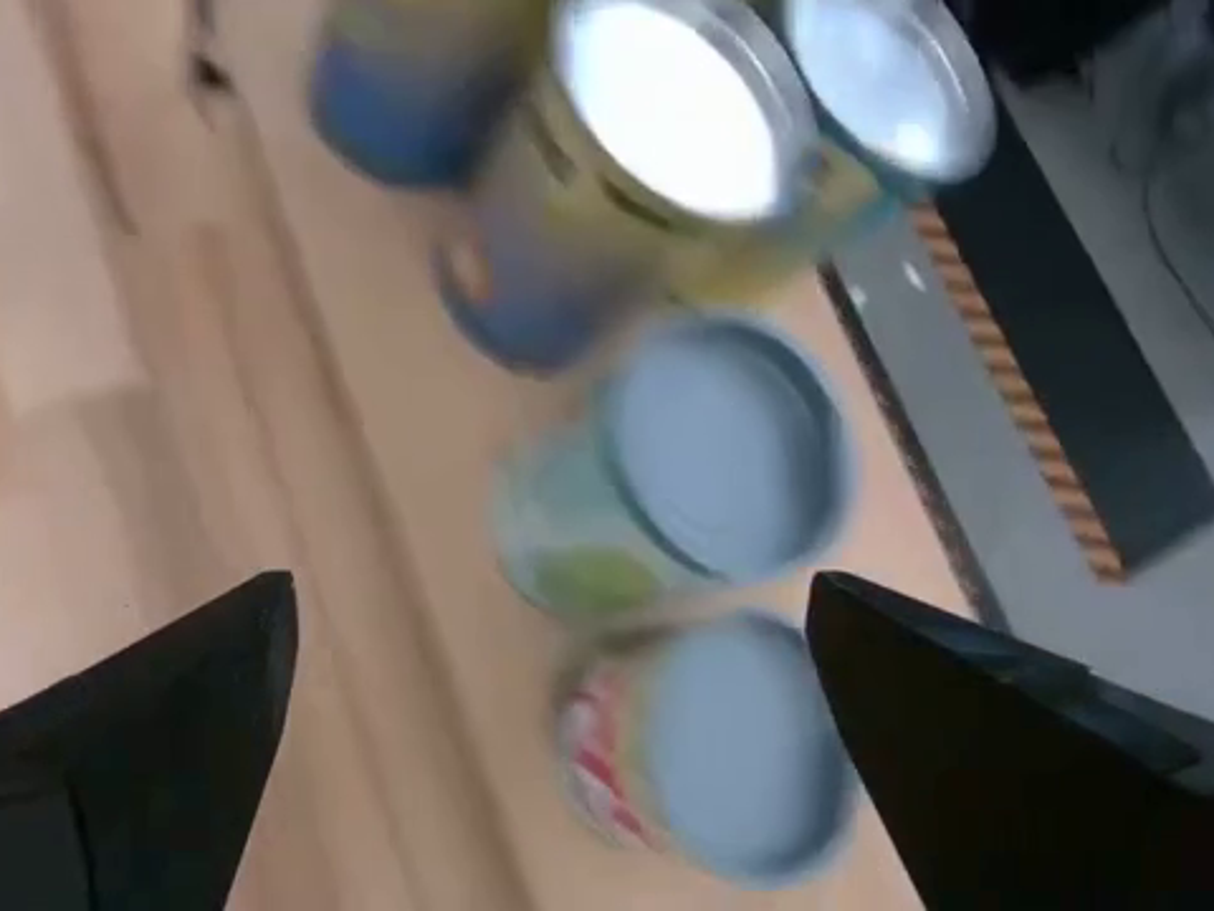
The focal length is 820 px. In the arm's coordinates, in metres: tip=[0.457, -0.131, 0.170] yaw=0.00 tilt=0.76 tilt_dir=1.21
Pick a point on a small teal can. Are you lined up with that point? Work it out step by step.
Small teal can: pixel (681, 494)
Spot straight below the gripper: (349, 689)
Offset right in the picture ≈ 0.049 m
Offset up in the picture ≈ 0.034 m
Picture right, in the arm's axes = (cos(yaw), sin(yaw)) = (cos(0.00), sin(0.00)) = (1.000, 0.000)
Picture up, in the arm's axes = (-sin(yaw), cos(yaw)) = (0.000, 1.000)
Move = offset right × picture right + offset up × picture up = 0.049 × (1.000, 0.000) + 0.034 × (0.000, 1.000) = (0.049, 0.034) m
New position = tip + move = (0.457, -0.131) + (0.049, 0.034) = (0.506, -0.097) m
Length of the move = √(0.049² + 0.034²) = 0.060 m
Lined up (within 0.02 m)? 0.060 ≥ 0.02, so no
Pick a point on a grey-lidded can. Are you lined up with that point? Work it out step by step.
Grey-lidded can: pixel (883, 54)
Spot straight below the gripper: (349, 689)
Offset right in the picture ≈ 0.108 m
Offset up in the picture ≈ 0.155 m
Picture right, in the arm's axes = (cos(yaw), sin(yaw)) = (cos(0.00), sin(0.00)) = (1.000, 0.000)
Picture up, in the arm's axes = (-sin(yaw), cos(yaw)) = (0.000, 1.000)
Move = offset right × picture right + offset up × picture up = 0.108 × (1.000, 0.000) + 0.155 × (0.000, 1.000) = (0.108, 0.155) m
New position = tip + move = (0.457, -0.131) + (0.108, 0.155) = (0.565, 0.024) m
Length of the move = √(0.108² + 0.155²) = 0.189 m
Lined up (within 0.02 m)? 0.189 ≥ 0.02, so no
